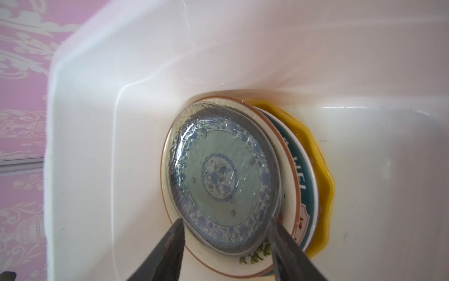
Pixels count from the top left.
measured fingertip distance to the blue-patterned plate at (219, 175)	4.0 inches
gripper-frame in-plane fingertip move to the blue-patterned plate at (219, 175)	0.3 inches left, then 1.5 inches down
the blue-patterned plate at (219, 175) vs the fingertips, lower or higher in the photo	higher
